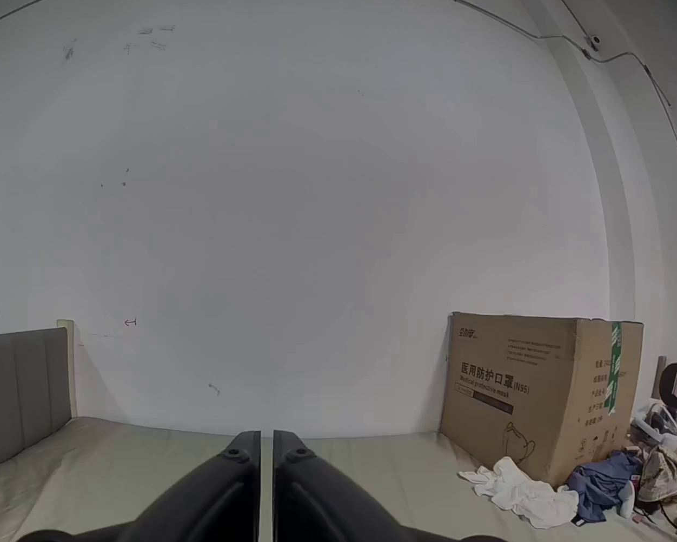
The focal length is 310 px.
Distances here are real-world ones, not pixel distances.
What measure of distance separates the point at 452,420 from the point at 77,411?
152.8cm

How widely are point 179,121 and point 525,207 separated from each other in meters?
1.67

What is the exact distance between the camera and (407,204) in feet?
4.10

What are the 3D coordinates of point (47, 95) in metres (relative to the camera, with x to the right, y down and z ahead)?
(-1.384, -0.983, 0.906)

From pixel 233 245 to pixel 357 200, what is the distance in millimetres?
506

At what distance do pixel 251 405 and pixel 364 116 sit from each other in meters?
1.27

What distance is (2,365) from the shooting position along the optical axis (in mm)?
444

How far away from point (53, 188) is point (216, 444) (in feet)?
4.15

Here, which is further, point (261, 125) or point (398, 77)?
point (398, 77)

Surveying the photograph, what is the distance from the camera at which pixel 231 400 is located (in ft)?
3.26

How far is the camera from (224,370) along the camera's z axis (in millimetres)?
1002

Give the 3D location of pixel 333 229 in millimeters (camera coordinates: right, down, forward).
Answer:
(-17, -158, 1159)

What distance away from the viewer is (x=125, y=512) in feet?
1.31

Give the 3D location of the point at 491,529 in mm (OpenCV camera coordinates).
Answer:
(397, 562, 491)

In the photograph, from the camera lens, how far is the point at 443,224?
128.2 cm

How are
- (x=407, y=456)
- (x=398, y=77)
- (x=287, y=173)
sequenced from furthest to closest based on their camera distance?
1. (x=398, y=77)
2. (x=287, y=173)
3. (x=407, y=456)

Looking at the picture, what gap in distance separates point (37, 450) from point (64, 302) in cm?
60.5

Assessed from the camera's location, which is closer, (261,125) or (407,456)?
(407,456)

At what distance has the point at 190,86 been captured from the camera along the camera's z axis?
1.09 m

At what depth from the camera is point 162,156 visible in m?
1.03

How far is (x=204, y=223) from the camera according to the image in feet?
3.43

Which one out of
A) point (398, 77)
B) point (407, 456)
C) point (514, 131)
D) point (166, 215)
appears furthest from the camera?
point (514, 131)

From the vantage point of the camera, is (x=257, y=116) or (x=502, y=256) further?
(x=502, y=256)
